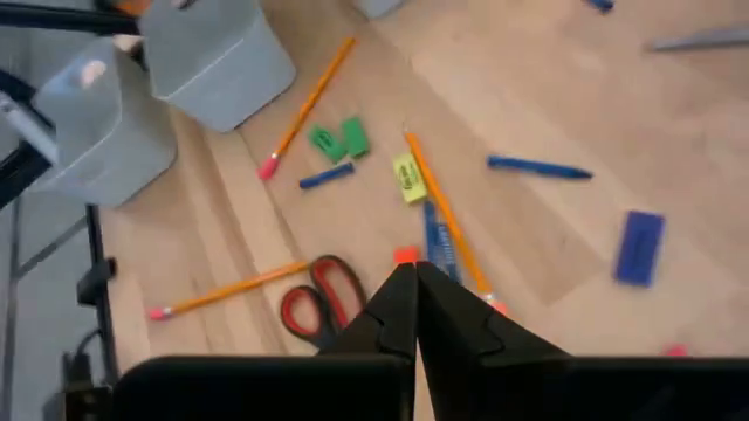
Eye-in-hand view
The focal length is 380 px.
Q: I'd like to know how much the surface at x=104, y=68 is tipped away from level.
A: 76°
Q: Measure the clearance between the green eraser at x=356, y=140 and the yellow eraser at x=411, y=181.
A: 0.03 m
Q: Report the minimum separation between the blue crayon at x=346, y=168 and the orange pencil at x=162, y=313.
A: 0.07 m
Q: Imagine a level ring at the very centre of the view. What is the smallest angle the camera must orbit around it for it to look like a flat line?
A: 58°
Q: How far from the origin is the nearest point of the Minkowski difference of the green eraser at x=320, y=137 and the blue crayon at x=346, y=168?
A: 0.01 m
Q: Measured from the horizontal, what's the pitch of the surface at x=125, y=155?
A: 85°
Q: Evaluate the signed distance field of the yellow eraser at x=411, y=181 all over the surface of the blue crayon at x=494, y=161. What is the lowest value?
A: 0.05 m
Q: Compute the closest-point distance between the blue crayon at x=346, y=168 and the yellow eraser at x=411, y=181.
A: 0.04 m
